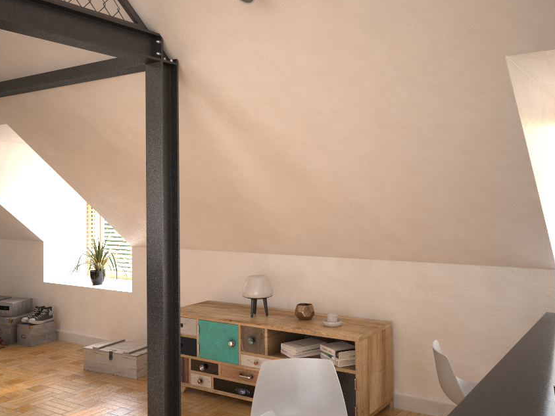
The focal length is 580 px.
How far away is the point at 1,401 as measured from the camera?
15.1 feet

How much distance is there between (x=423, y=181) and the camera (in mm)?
3501

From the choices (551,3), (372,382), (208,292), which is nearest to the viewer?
(551,3)

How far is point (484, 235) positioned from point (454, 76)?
1.32 meters

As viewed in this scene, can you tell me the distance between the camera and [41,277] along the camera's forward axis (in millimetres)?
6726

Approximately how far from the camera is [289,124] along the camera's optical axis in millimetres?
3512

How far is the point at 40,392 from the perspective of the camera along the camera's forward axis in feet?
15.7

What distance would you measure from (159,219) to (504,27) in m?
2.03

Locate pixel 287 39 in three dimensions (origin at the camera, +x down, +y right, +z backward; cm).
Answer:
(-87, 5, -297)

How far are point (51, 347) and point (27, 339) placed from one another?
0.29 metres

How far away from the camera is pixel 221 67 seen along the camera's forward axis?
3.31 m

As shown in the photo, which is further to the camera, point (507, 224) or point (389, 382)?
point (389, 382)

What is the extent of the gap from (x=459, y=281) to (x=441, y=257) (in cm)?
21

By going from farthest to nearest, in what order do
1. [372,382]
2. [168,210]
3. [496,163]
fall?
[372,382] > [168,210] > [496,163]

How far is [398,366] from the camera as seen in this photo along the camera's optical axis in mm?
4362

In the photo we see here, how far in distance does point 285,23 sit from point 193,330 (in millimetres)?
2701

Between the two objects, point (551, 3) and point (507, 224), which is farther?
point (507, 224)

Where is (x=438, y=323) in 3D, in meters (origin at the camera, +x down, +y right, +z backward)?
(0.81, 1.14, -4.19)

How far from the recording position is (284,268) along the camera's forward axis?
4.89 meters

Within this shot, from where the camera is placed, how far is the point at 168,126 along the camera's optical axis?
3.40 meters

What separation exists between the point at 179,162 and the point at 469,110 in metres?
2.18

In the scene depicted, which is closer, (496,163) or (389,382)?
(496,163)

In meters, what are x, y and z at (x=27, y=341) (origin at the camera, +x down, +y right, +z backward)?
(1.42, -2.67, -6.28)
